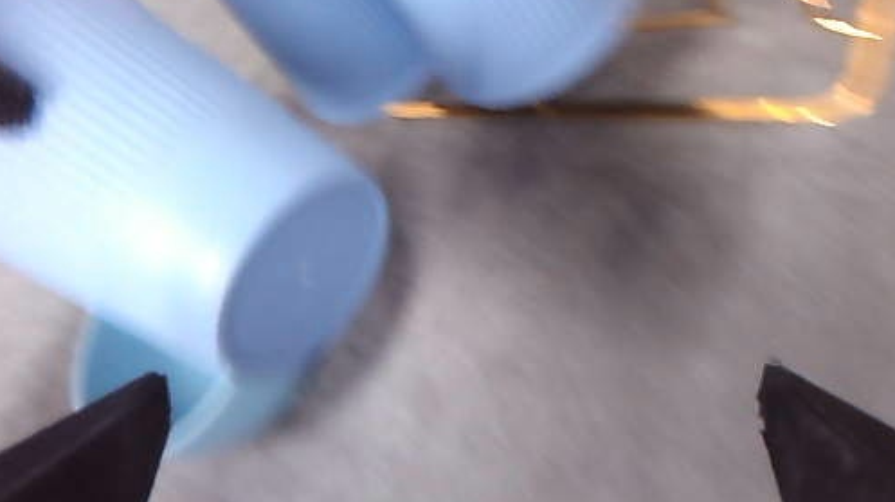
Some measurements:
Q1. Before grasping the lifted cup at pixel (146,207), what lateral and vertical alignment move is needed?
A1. 0.075 m to the left, 0.002 m up

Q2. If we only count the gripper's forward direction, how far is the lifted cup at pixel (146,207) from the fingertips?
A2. 0.073 m

